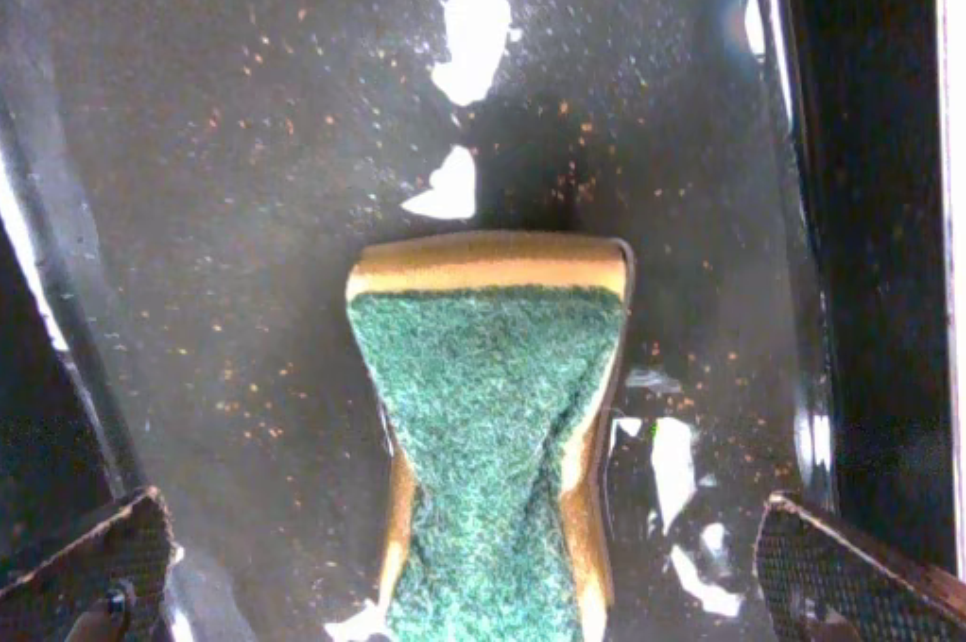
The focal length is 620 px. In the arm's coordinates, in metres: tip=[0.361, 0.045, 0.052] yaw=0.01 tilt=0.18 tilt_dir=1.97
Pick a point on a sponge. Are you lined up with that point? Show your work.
Sponge: pixel (486, 308)
Where the gripper would land: (469, 454)
Error right in the picture ~ 0.002 m
Error up in the picture ~ 0.028 m
Picture right, in the arm's axes = (cos(yaw), sin(yaw)) = (cos(0.01), sin(0.01)) = (1.000, 0.010)
Picture up, in the arm's axes = (-sin(yaw), cos(yaw)) = (-0.010, 1.000)
Move = error right * picture right + error up * picture up = 0.002 * (1.000, 0.010) + 0.028 * (-0.010, 1.000) = (0.002, 0.028) m
Goal = tip + move = (0.361, 0.045) + (0.002, 0.028) = (0.363, 0.073) m
Length of the move = sqrt(0.002**2 + 0.028**2) = 0.028 m
Lined up (within 0.02 m)? 0.028 >= 0.02, so no
